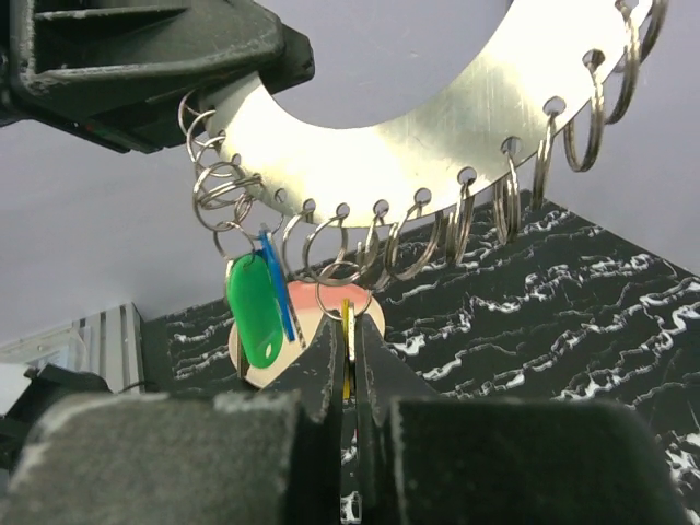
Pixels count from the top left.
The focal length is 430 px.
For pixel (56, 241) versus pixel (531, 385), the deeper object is pixel (56, 241).
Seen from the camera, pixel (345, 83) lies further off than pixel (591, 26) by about 56.6 cm.
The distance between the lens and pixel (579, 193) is 74.4 cm.
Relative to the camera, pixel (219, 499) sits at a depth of 3.0 cm.
